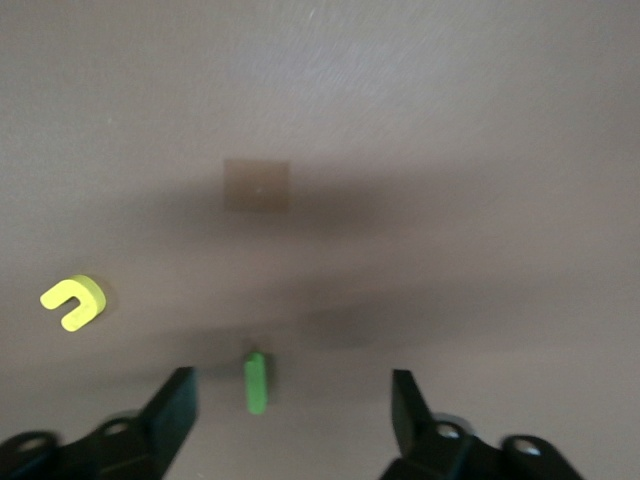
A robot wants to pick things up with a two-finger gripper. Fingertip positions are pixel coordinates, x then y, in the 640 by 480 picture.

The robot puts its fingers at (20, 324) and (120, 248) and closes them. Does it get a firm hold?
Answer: Yes

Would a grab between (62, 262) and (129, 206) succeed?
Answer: No

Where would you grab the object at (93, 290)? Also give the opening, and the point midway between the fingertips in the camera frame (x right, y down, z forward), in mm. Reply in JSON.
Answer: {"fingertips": [[47, 322], [112, 275]], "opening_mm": 46, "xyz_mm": [-121, 29, 192]}

